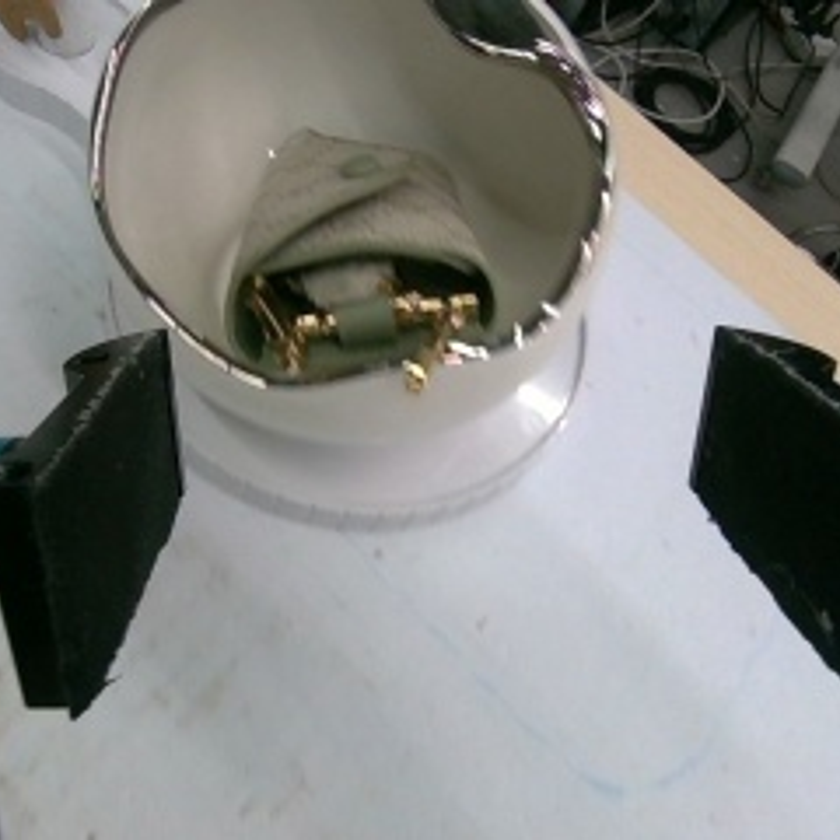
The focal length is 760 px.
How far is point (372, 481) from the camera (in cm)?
22.9
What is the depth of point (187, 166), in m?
0.219
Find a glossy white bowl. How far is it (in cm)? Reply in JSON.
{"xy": [232, 71], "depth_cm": 21.6}
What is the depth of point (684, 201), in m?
0.356
